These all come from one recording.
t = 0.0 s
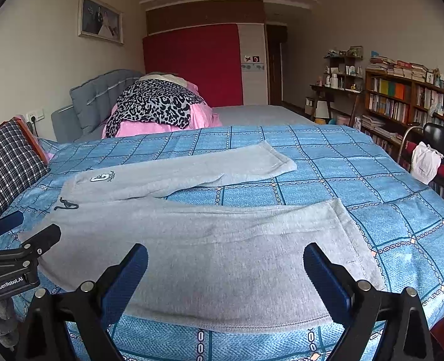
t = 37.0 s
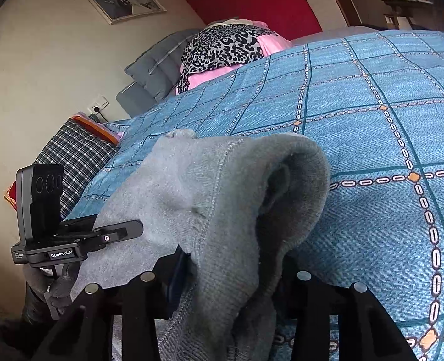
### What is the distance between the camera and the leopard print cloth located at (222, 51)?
Somewhere near 0.906 metres.

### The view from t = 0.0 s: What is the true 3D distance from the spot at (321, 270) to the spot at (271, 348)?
Straight line: 0.156 metres.

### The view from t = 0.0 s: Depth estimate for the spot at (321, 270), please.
About 0.078 metres from the camera.

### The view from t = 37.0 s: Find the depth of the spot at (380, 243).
About 0.085 metres from the camera.

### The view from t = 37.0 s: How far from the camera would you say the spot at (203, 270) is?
0.084 metres or so.

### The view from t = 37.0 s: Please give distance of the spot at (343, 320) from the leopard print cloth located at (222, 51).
It's about 1.158 metres.

